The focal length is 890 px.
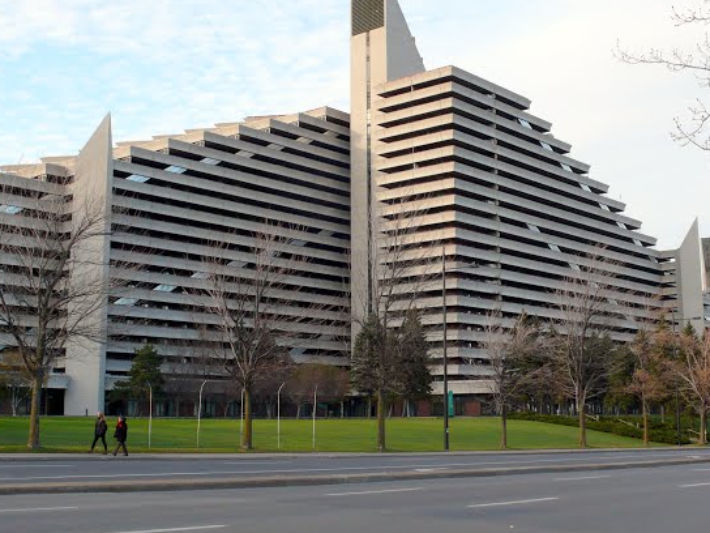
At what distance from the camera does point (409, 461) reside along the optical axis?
106 ft

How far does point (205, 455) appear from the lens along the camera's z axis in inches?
1305

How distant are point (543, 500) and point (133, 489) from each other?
25.2ft

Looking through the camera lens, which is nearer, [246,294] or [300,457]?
[300,457]

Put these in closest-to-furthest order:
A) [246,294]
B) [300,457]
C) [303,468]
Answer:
[303,468]
[300,457]
[246,294]

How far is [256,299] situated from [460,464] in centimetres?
1400

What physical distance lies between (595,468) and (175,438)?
80.1ft

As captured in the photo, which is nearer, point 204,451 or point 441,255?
point 204,451

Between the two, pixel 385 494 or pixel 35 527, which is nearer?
pixel 35 527

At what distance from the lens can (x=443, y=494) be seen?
58.5ft

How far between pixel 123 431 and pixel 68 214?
12021mm

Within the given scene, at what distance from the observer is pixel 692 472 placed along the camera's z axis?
1115 inches

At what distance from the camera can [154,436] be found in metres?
46.6

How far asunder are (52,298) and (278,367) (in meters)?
32.2

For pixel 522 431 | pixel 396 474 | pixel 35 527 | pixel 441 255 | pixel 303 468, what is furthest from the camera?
pixel 522 431

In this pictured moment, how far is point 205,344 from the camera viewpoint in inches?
2303

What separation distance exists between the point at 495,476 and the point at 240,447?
59.4 ft

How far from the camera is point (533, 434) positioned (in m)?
63.4

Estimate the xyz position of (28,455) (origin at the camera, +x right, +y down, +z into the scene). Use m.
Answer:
(-10.55, 6.07, 28.93)

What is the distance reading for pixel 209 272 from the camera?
45.2 m

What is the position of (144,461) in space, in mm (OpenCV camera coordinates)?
(-6527, 6025, 27825)

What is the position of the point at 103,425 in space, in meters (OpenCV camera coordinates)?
(-9.32, 5.87, 33.26)

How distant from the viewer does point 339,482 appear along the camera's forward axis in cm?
2005
